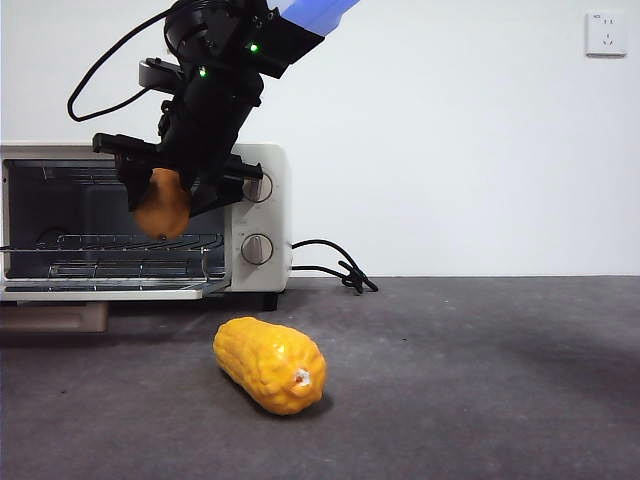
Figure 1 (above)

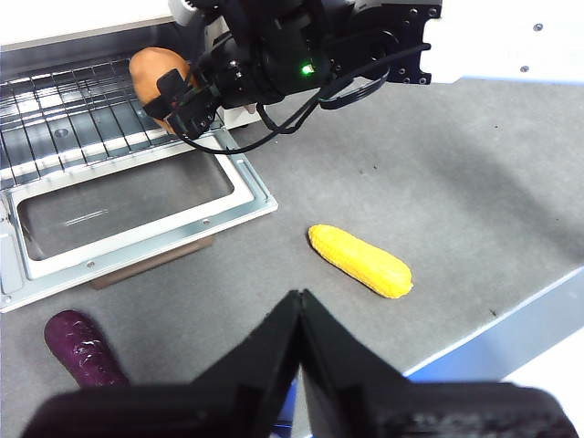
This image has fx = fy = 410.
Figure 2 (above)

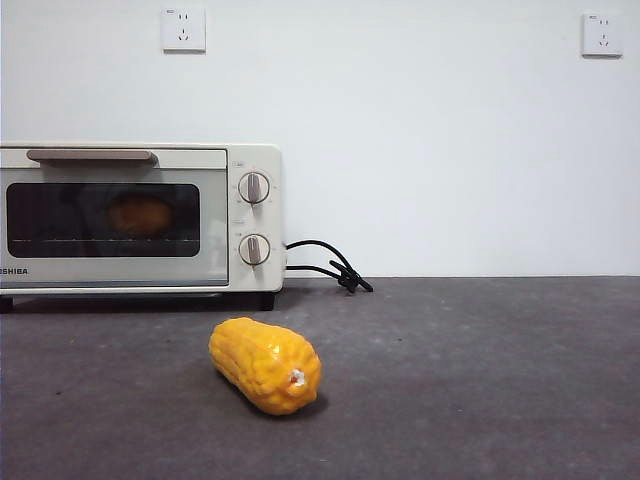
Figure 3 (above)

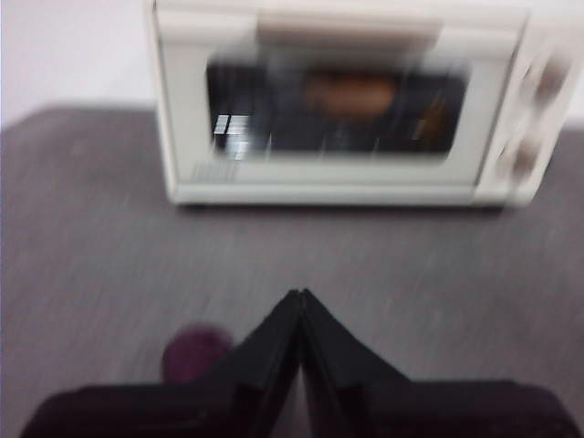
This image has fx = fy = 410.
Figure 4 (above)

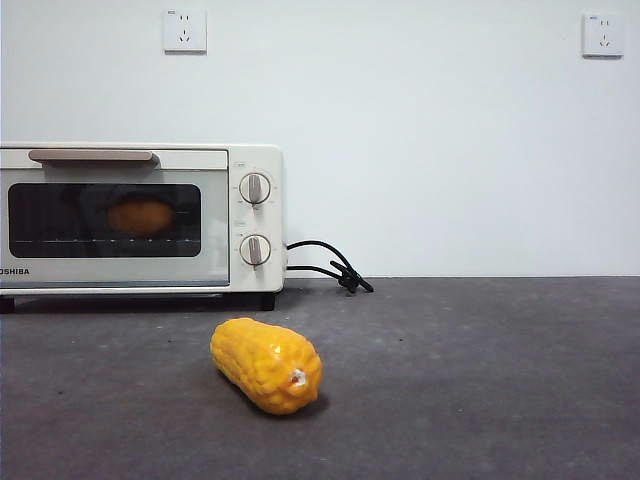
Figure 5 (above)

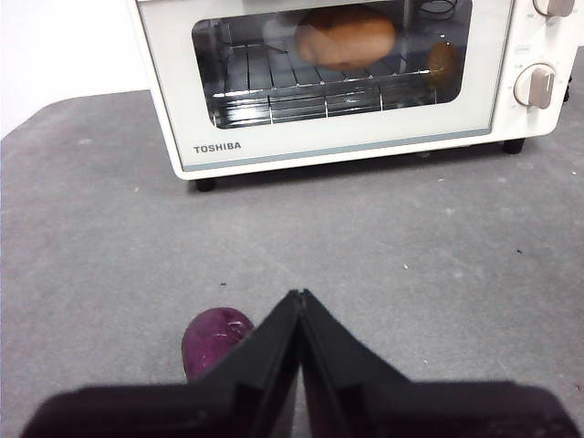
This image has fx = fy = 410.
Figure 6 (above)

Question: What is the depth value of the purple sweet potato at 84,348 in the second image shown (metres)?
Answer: about 0.377 meters

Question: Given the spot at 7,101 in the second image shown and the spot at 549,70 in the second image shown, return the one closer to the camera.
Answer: the spot at 549,70 in the second image shown

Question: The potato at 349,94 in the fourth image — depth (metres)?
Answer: about 0.356 meters

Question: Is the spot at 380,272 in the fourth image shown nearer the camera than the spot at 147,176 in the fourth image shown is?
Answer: yes

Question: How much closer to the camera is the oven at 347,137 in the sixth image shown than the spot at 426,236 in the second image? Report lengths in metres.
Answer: 0.165 meters

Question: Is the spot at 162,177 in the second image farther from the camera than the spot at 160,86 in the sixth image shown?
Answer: yes

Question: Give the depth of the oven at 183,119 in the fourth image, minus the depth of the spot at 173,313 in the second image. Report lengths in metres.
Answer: -0.083 meters

